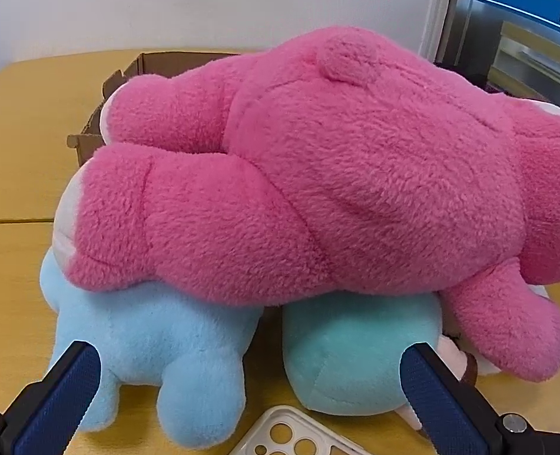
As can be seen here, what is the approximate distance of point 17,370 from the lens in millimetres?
197

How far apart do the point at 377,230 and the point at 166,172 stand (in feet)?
0.309

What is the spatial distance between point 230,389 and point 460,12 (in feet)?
4.258

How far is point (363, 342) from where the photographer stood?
174mm

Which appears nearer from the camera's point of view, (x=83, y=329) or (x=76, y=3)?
(x=83, y=329)

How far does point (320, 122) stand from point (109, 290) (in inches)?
5.15

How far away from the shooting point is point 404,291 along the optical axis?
0.525 feet

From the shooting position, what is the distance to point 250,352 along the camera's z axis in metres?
0.251

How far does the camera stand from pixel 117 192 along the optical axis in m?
0.149

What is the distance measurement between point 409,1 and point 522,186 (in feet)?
3.602

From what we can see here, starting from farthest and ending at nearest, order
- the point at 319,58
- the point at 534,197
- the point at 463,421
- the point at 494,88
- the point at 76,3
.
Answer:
the point at 494,88
the point at 76,3
the point at 534,197
the point at 319,58
the point at 463,421

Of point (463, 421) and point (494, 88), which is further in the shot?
point (494, 88)

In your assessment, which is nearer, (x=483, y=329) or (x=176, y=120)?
(x=483, y=329)

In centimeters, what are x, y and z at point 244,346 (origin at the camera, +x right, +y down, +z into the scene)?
(-1.9, 6.5, 19.0)

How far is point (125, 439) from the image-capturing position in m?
0.183

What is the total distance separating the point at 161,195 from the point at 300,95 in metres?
0.073

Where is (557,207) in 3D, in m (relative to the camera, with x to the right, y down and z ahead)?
(0.151, -0.012, 0.154)

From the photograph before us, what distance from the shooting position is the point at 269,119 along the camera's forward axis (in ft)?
0.481

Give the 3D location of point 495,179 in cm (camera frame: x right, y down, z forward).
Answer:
(10.2, -2.3, 14.8)

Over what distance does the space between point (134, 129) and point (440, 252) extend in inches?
6.77

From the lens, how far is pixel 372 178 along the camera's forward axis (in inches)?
4.99

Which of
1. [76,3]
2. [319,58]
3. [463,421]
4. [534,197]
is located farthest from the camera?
[76,3]

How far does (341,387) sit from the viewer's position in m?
0.177
